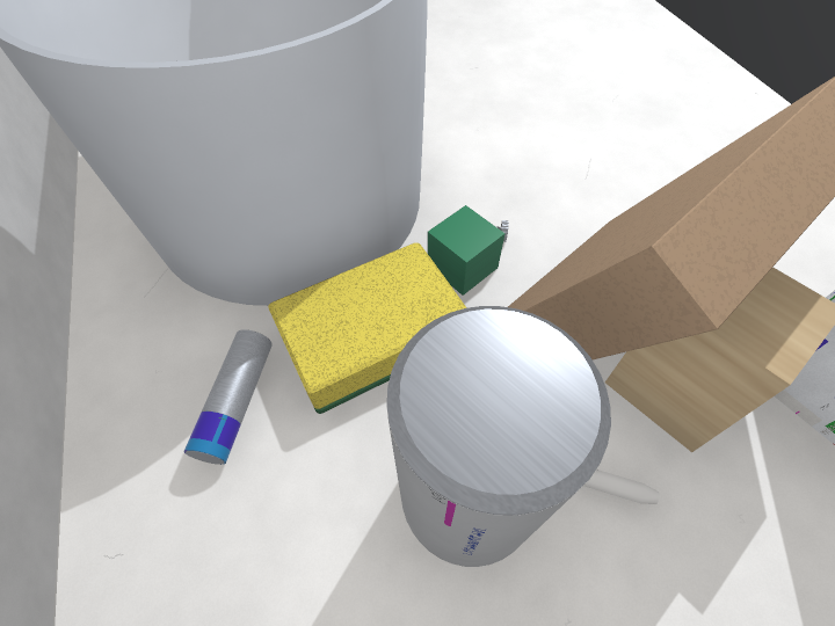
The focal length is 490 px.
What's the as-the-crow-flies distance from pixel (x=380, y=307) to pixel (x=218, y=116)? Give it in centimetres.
12 centimeters

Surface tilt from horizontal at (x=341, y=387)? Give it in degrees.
90°

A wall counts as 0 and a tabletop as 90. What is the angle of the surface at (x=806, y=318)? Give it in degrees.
90°

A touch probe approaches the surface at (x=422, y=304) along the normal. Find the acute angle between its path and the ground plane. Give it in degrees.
90°

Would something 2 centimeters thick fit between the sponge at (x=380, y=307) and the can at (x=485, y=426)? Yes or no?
Yes

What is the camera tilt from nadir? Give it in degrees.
34°

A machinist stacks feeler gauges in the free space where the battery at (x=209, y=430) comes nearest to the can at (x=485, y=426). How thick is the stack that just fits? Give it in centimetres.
9 centimeters

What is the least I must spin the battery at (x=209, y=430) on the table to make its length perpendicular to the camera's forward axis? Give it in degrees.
80°

